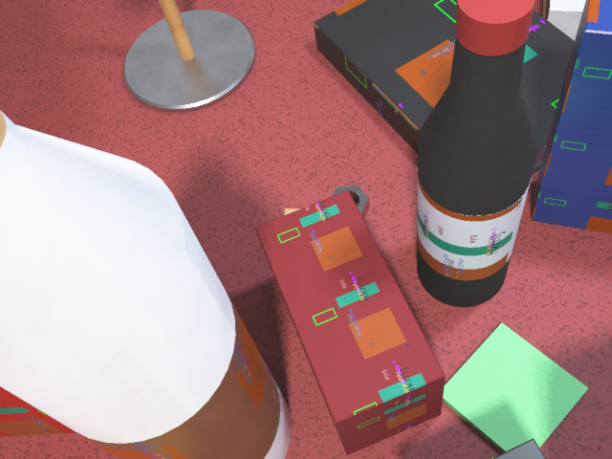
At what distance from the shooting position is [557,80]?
1.627ft

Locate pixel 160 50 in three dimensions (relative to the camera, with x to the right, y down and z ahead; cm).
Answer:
(-13.0, -16.0, 60.3)

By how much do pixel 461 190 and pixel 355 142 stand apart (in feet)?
0.677

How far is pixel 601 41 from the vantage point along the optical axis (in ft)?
1.073

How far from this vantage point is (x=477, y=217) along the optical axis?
0.351 meters

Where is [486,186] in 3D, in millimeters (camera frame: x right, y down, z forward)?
(88, -21, 329)

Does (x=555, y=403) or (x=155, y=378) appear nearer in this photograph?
(x=155, y=378)

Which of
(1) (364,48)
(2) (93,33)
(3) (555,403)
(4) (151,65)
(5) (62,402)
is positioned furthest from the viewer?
(2) (93,33)

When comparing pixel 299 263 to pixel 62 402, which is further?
pixel 299 263

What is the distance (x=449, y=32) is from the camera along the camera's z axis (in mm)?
535

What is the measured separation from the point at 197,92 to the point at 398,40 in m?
0.172

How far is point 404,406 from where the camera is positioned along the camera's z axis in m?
0.369

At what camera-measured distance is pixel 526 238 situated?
0.467 metres

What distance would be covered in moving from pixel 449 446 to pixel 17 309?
0.291 meters

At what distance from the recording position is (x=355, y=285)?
1.259 feet

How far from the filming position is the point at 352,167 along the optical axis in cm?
51.8

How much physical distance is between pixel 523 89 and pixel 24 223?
405 mm
